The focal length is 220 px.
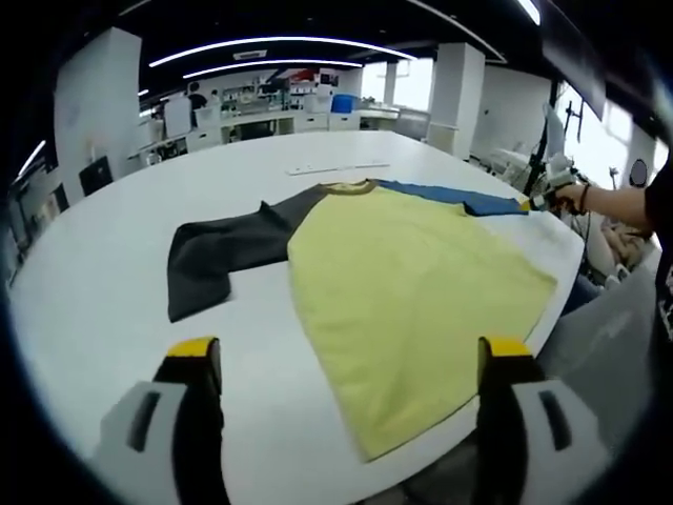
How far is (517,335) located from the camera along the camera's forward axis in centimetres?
19.2

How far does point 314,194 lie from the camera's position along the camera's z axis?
0.425m

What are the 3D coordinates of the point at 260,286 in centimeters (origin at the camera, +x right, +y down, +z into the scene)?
(-10.0, 4.5, 24.2)

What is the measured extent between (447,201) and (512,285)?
249mm

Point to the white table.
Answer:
(105, 284)

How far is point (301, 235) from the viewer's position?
12.39 inches

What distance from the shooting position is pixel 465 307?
0.745ft

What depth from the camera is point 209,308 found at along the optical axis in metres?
0.208

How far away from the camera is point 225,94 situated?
173.99 inches

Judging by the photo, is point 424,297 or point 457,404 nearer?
point 457,404

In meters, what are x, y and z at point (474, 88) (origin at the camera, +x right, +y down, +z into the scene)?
(2.595, -3.221, 3.074)

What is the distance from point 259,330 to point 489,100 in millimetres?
5787

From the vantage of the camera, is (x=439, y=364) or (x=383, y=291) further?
(x=383, y=291)

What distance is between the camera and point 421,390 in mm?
155

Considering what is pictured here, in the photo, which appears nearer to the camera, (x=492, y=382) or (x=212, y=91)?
(x=492, y=382)

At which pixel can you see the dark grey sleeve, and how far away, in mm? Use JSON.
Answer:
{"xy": [221, 253], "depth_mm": 257}

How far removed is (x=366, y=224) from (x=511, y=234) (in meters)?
0.314

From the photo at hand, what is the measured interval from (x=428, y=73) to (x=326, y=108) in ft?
13.381

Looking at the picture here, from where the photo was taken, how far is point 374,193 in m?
0.445
